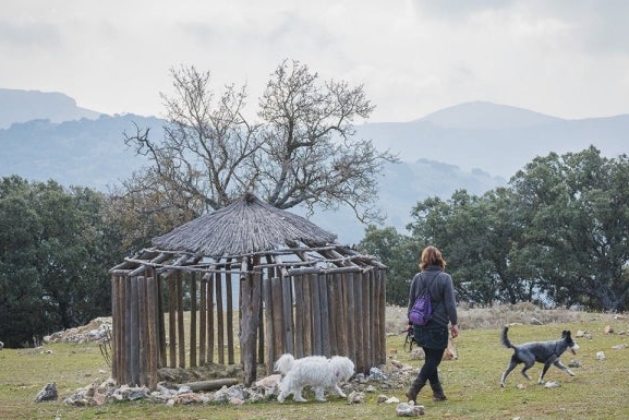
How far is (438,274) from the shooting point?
10.9 metres

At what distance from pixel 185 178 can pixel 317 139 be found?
5.83 m

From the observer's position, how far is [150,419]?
440 inches

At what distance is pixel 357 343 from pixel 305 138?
766 inches

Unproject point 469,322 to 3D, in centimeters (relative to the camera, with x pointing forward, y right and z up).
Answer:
(2366, 492, -357)

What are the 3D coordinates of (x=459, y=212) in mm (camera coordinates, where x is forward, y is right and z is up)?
(43113, 8388, -125)

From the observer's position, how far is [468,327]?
23.2 metres

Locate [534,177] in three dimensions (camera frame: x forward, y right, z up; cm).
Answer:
(4269, 1264, 188)

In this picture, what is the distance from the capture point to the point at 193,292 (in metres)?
17.3

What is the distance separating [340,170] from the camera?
3128 centimetres

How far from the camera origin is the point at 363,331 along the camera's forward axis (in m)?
13.8

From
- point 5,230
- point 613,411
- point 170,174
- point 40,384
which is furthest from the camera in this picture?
point 5,230

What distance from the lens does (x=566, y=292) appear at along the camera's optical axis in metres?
41.4

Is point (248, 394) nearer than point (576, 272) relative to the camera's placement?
Yes

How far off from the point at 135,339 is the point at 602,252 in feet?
107

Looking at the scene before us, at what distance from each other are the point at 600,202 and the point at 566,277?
14.8ft

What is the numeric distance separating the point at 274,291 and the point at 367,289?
2088 millimetres

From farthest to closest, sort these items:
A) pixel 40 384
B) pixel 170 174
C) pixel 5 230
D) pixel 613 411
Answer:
pixel 5 230 → pixel 170 174 → pixel 40 384 → pixel 613 411

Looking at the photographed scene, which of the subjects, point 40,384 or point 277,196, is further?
point 277,196

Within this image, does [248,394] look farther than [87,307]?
No

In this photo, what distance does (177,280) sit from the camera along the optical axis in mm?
15327

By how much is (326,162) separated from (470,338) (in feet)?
49.2

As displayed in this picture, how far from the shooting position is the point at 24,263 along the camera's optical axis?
3673 centimetres
